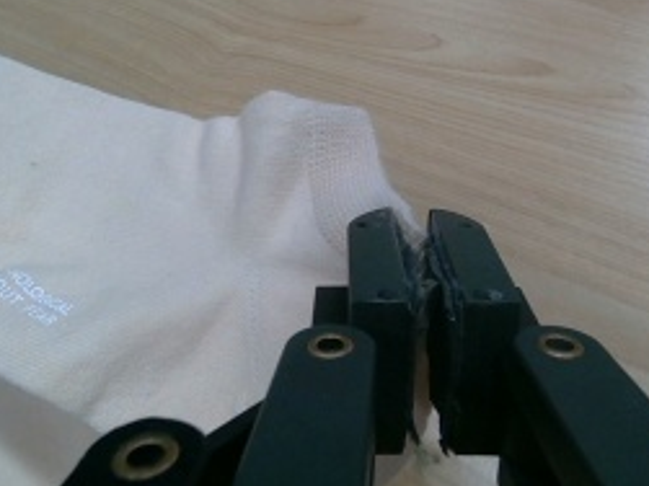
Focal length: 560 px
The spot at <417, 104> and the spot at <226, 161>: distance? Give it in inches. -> 4.9 inches
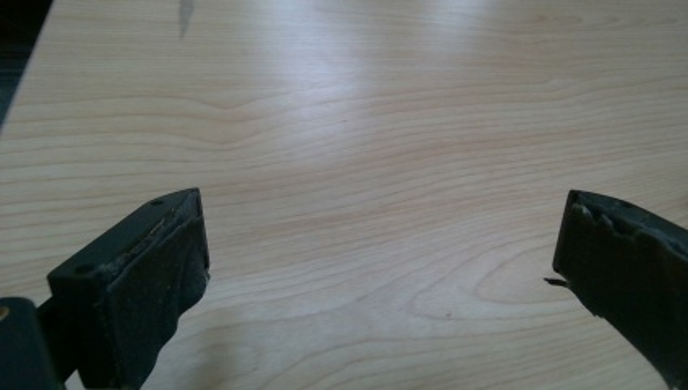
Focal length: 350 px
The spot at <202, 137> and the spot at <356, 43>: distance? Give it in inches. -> 5.0 inches
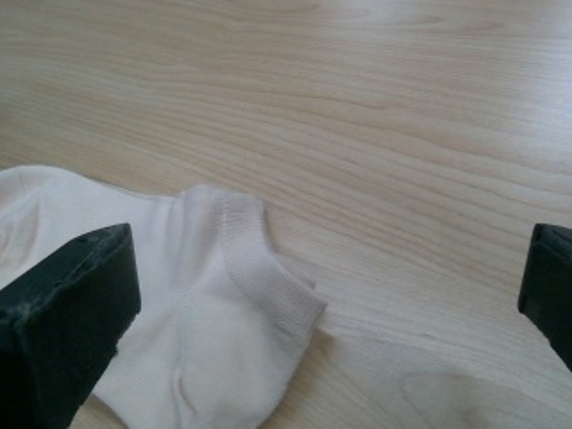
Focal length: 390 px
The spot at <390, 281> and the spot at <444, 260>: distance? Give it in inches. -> 0.9 inches
